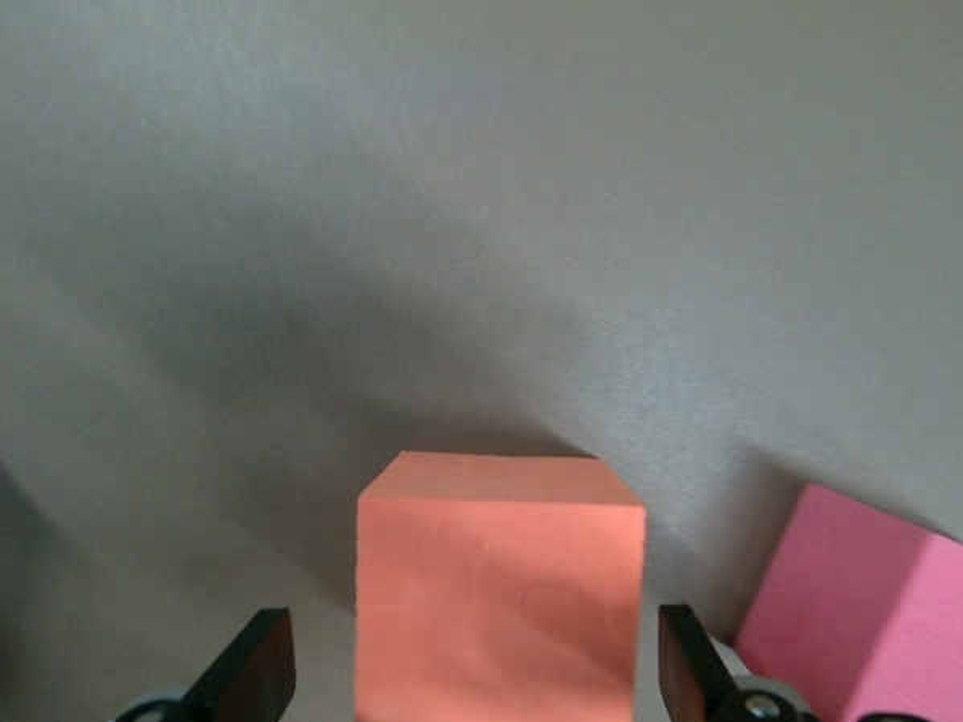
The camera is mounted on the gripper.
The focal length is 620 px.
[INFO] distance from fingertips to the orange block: 43 millimeters
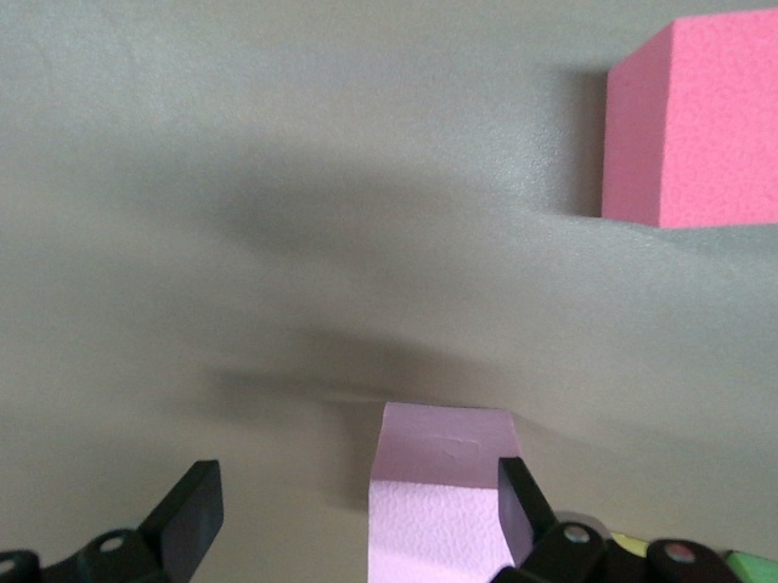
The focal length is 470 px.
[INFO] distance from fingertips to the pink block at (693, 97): 154 millimeters
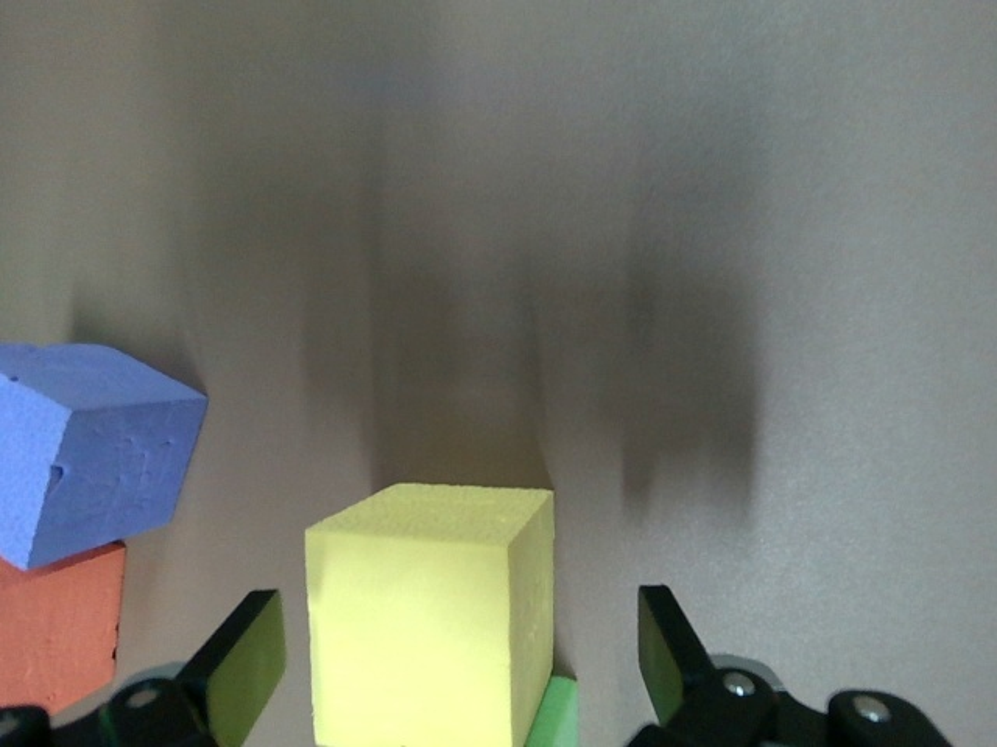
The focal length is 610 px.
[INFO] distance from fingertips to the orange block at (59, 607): 177 millimeters
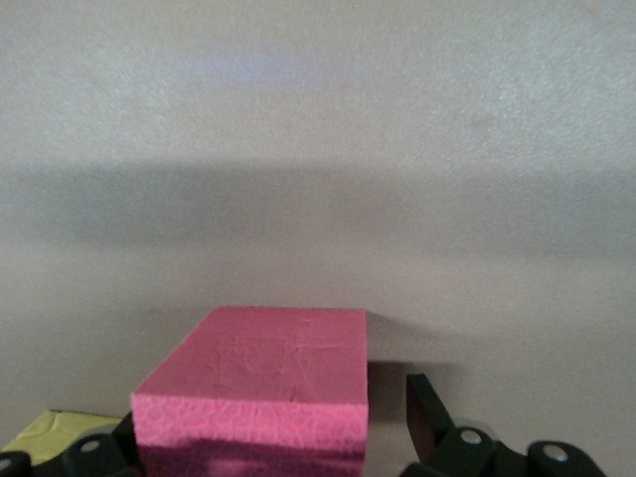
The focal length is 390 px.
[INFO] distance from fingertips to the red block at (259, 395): 69 millimeters
